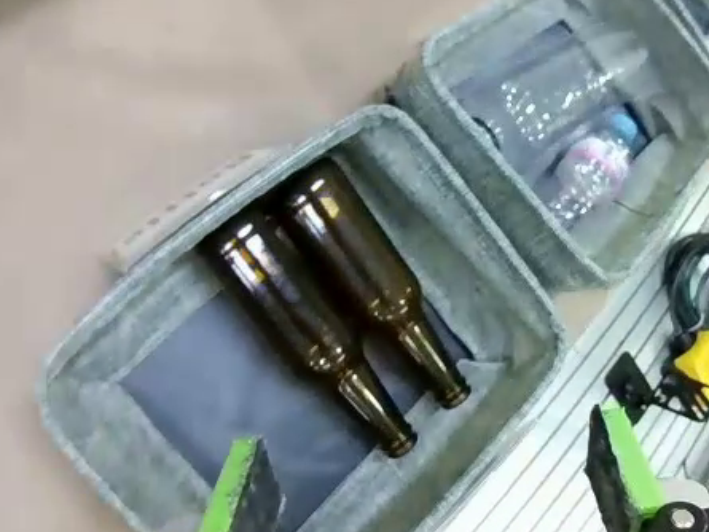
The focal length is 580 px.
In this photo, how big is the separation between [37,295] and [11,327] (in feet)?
0.091

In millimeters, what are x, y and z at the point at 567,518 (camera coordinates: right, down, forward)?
(248, 299, 605)

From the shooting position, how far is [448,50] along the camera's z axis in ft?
1.419

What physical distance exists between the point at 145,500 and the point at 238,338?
0.123m

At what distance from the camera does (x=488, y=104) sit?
0.482 metres

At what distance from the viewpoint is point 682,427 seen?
69.2cm

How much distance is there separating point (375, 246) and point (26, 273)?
23.4 centimetres

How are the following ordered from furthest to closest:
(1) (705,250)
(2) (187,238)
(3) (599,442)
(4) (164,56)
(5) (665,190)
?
(1) (705,250)
(5) (665,190)
(4) (164,56)
(2) (187,238)
(3) (599,442)

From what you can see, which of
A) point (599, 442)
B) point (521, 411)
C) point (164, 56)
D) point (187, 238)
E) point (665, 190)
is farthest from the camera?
point (665, 190)

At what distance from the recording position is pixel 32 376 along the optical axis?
0.333 metres

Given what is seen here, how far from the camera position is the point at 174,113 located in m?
0.394

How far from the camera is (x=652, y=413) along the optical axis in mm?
677

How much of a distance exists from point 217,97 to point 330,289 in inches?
6.56

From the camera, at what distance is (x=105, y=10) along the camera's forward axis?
0.385 metres

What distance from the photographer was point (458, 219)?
0.384 m

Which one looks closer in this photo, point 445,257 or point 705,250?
point 445,257

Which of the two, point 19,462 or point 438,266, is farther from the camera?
point 438,266

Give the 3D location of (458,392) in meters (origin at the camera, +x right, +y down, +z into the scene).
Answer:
(0.072, 0.089, 0.394)

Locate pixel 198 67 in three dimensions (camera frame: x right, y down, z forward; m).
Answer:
(-0.118, -0.147, 0.405)

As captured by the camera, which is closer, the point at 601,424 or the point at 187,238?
the point at 601,424

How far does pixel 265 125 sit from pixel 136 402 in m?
0.215

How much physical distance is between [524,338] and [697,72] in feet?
1.093

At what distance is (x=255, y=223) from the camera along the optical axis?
34.3 centimetres
